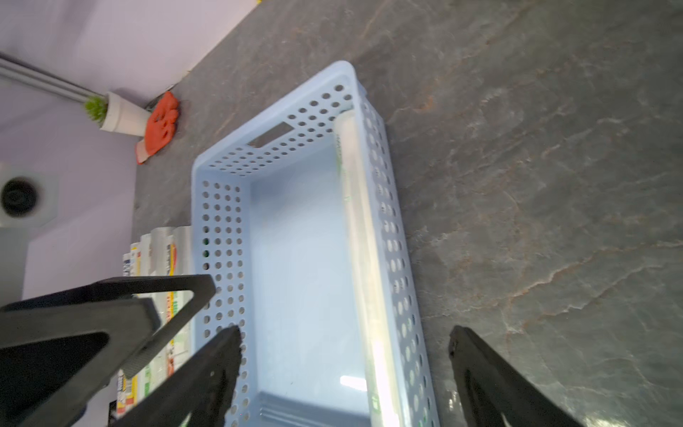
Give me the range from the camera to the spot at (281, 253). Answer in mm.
323 mm

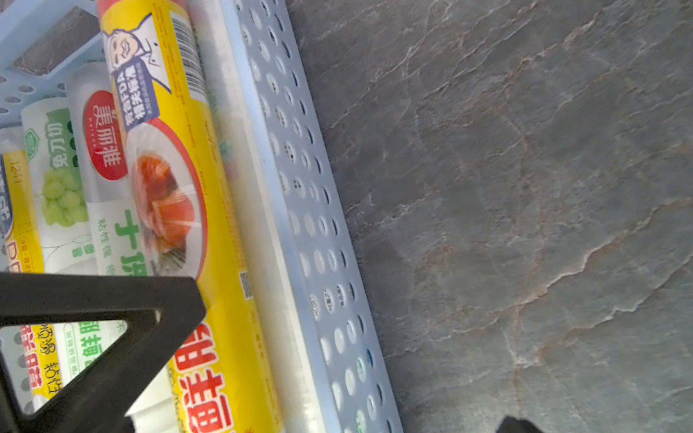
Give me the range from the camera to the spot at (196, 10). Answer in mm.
186 mm

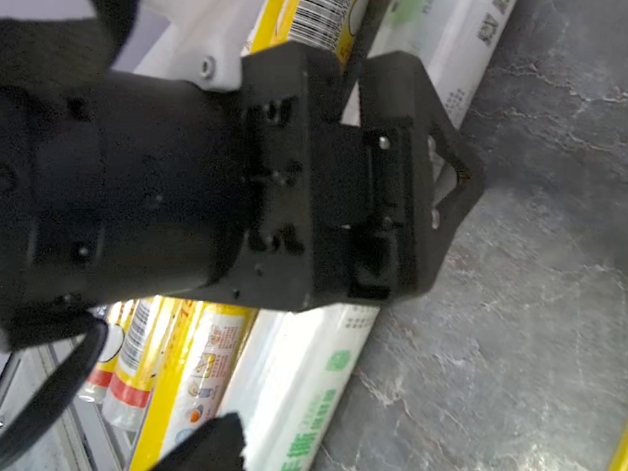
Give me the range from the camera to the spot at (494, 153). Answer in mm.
190 mm

